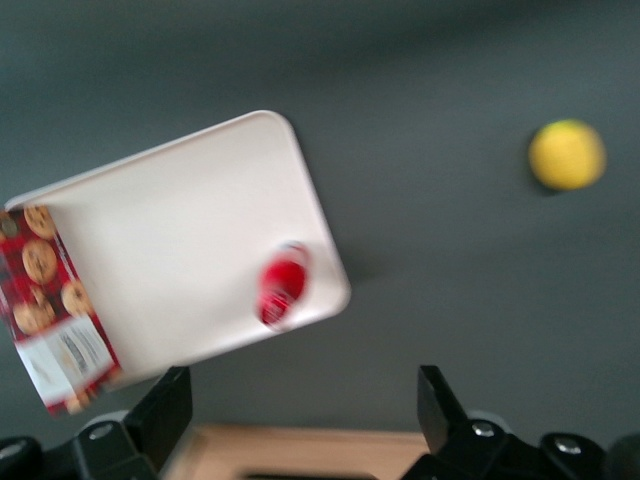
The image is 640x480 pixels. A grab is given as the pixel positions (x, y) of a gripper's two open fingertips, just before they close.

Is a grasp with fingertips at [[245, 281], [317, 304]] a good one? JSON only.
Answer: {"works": true}

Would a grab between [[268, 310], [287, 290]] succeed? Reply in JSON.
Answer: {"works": false, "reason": "too_narrow"}

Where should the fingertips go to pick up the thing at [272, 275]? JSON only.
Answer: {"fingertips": [[253, 288], [308, 301]]}

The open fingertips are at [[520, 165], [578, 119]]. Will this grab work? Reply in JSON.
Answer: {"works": true}

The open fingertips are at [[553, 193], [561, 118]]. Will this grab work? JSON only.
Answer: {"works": true}

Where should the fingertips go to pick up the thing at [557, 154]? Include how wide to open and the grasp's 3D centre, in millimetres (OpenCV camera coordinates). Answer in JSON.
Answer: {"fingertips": [[548, 192], [569, 119]], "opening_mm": 88, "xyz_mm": [284, -102, 464]}

